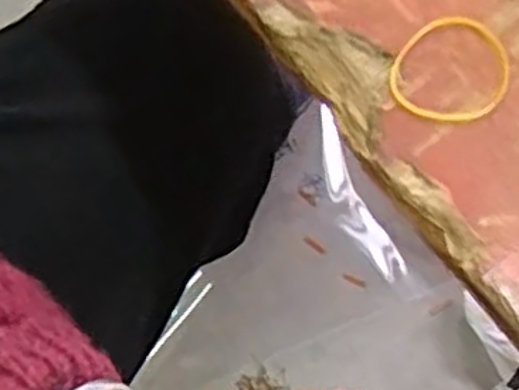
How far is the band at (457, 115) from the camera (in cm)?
22.7
